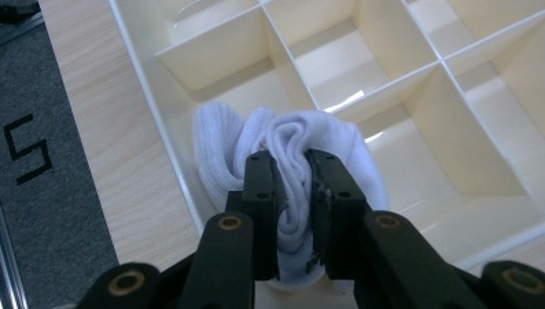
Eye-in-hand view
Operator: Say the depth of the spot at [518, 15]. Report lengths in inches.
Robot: 5.8
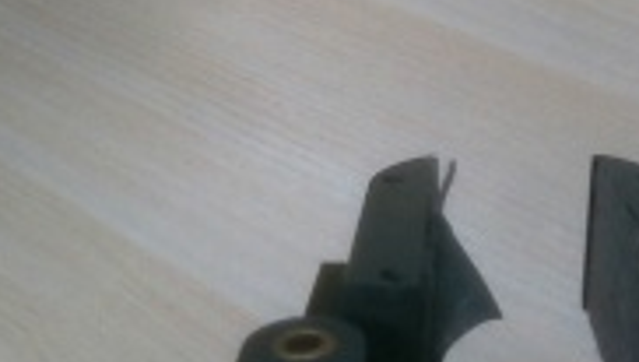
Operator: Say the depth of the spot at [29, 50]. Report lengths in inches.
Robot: 8.5
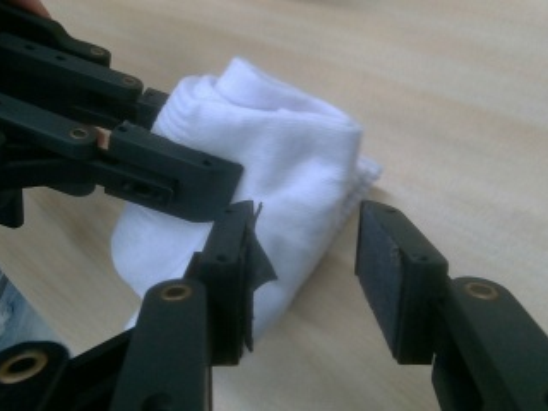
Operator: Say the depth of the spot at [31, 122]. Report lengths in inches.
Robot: 4.6
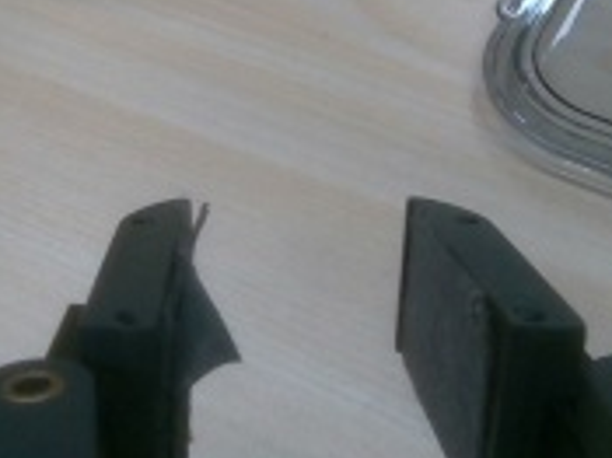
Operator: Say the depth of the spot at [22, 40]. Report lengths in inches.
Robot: 8.9
